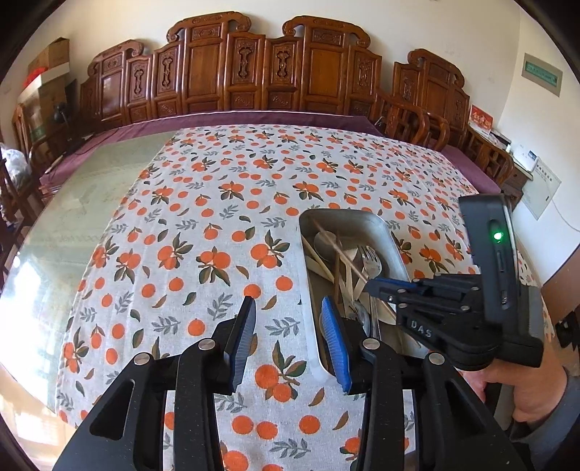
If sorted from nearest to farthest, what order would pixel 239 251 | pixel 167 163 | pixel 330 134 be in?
1. pixel 239 251
2. pixel 167 163
3. pixel 330 134

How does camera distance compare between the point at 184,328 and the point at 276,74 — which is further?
the point at 276,74

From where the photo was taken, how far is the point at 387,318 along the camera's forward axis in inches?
9.36

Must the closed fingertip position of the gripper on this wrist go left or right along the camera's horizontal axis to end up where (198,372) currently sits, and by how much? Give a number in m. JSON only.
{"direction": "left", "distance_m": 0.030}

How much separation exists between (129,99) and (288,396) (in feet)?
5.649

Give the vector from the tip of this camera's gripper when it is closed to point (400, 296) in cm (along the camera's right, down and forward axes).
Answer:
(9.6, 0.9, 4.2)

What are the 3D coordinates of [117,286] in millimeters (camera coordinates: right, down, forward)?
(-245, 57, 243)

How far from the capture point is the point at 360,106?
113.2 centimetres

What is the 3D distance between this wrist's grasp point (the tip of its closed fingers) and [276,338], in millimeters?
122

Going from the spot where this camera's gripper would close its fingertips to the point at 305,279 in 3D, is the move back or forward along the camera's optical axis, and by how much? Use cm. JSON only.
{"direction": "forward", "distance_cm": 9.9}

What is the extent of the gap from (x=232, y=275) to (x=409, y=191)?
0.431 meters

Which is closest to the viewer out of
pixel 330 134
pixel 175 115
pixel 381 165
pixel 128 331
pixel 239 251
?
pixel 128 331

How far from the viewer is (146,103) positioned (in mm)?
989

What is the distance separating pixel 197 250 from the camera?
0.983ft

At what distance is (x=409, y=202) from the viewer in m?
0.427

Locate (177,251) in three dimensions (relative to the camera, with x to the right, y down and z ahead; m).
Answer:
(-0.162, 0.008, 0.294)

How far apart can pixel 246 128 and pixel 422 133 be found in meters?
0.712

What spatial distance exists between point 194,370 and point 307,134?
665mm

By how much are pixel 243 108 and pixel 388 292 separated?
1.318 m

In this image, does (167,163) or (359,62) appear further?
(359,62)

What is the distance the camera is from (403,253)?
0.329 metres

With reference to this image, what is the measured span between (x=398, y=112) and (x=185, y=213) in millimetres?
1087

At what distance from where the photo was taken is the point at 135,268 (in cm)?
26.7

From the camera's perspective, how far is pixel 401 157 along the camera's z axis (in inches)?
23.18

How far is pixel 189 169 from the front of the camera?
44.0 centimetres

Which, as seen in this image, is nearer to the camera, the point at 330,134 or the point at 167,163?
the point at 167,163

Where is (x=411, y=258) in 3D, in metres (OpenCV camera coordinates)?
(0.199, 0.020, 0.324)
